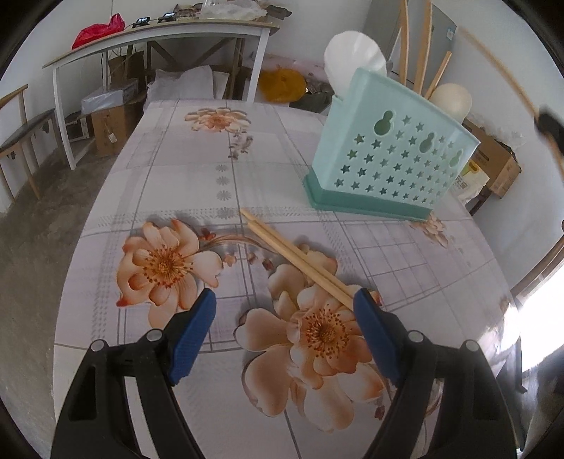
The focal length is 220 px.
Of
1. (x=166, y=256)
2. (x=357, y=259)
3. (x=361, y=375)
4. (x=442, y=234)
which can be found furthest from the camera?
(x=442, y=234)

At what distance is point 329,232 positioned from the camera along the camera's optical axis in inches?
7.86

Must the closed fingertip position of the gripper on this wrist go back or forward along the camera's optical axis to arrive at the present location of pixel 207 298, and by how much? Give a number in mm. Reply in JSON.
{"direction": "back", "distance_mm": 31}

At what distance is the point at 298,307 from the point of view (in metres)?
0.145

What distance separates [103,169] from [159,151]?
42.32 inches

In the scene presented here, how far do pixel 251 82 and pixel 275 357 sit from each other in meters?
0.935

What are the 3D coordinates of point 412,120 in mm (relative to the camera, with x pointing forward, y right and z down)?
(145, 114, -103)

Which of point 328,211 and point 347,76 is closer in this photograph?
point 347,76

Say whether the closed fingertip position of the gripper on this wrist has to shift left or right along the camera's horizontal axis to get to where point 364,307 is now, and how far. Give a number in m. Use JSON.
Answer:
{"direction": "right", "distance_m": 0.039}

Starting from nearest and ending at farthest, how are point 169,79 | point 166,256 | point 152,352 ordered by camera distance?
point 152,352 < point 166,256 < point 169,79

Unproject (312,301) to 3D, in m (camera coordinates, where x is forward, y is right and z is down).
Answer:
(0.149, 0.021, 0.045)

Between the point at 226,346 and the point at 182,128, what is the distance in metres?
0.307

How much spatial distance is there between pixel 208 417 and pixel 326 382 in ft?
0.241

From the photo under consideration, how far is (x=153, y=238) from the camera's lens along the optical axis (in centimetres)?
15.1

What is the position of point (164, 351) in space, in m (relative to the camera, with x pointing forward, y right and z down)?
(0.063, -0.043, 0.041)

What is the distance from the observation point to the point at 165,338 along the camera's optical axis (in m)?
0.067

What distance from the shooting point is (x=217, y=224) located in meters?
0.175

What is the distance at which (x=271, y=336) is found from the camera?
127 millimetres

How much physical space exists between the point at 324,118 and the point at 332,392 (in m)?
0.497

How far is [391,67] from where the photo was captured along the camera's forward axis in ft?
3.656

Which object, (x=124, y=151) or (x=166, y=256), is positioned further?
(x=124, y=151)

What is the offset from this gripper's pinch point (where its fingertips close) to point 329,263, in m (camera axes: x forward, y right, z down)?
(0.045, 0.039, -0.014)

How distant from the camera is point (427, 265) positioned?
0.667 ft

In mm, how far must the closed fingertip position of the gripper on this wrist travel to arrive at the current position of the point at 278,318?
19

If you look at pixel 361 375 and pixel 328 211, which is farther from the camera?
pixel 328 211

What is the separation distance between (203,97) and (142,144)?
119.8cm

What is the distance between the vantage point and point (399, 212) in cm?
23.9
